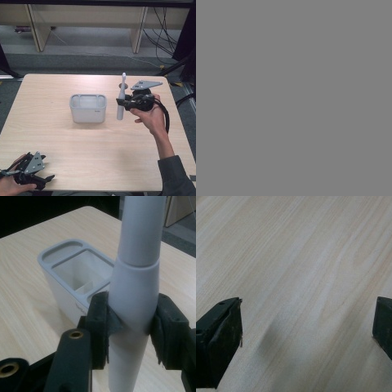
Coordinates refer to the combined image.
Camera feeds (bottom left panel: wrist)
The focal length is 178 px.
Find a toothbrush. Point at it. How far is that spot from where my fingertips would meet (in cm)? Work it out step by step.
Where the fingertips would meet: pixel (126, 304), depth ≈ 11.2 cm
Toothbrush: pixel (136, 285), depth ≈ 7.8 cm
Forward = object depth - fingertip depth = 7.8 - 11.2 = -3.4 cm
Right of the fingertips ≈ 0.2 cm
Down from the fingertips ≈ -1.0 cm
Straight-line distance = sqrt(forward^2 + right^2 + down^2) = sqrt((-3.4)^2 + 0.2^2 + (-1.0)^2) = 3.5 cm
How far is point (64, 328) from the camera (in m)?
0.30
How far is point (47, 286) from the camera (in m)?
0.37
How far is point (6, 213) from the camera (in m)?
0.70
